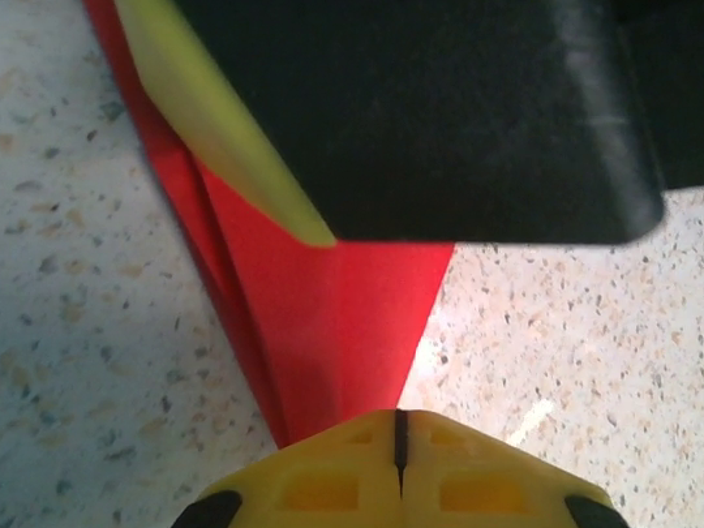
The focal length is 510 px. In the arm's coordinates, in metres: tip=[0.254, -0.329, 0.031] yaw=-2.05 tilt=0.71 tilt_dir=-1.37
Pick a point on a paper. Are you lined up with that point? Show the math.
Paper: at (343, 318)
Going straight down, the gripper lands at: (357, 410)
Error right in the picture: about -0.004 m
Error up in the picture: about 0.021 m
Picture right, in the arm's axes = (cos(yaw), sin(yaw)) = (cos(-2.05), sin(-2.05)) = (-0.461, -0.887)
Picture up, in the arm's axes = (-sin(yaw), cos(yaw)) = (0.887, -0.461)
Move = error right * picture right + error up * picture up = -0.004 * (-0.461, -0.887) + 0.021 * (0.887, -0.461) = (0.020, -0.006) m
New position = tip + move = (0.254, -0.329) + (0.020, -0.006) = (0.274, -0.335) m
Length of the move = sqrt(0.020^2 + (-0.006)^2) = 0.021 m
Lined up (within 0.02 m)? 0.021 >= 0.02, so no
